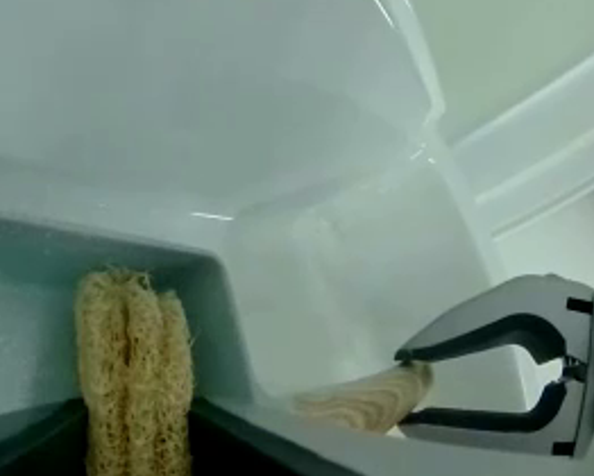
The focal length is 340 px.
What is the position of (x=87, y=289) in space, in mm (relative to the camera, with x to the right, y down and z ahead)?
(-61, 16, 89)

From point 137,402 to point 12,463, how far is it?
39 mm

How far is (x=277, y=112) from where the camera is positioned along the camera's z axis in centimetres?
16.0

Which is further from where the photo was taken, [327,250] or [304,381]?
[327,250]

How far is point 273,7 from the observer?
0.362 ft

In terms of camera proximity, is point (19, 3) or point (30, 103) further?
point (30, 103)

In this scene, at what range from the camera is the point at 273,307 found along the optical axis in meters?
0.218

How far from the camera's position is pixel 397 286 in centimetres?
32.9

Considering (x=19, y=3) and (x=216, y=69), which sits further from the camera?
(x=216, y=69)

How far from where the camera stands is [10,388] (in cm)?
6.9

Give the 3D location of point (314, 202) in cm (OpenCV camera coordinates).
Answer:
(1.4, -2.7, 28.3)

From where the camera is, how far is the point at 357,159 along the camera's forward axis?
263mm

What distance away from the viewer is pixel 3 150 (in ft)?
0.258

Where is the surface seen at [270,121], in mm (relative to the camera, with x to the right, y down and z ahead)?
(-10, -54, 161)

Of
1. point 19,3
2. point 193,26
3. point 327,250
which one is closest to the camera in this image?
point 19,3

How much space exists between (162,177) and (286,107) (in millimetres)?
67

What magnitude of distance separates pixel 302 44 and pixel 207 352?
0.418 ft

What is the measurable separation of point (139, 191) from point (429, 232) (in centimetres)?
27.1

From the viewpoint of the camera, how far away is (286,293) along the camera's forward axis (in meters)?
0.239

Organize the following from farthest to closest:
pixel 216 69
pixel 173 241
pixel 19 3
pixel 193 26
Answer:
pixel 173 241
pixel 216 69
pixel 193 26
pixel 19 3

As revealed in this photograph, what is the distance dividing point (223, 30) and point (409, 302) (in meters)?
0.281

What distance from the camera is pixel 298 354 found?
0.226 m

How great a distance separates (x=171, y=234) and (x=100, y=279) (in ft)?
0.227
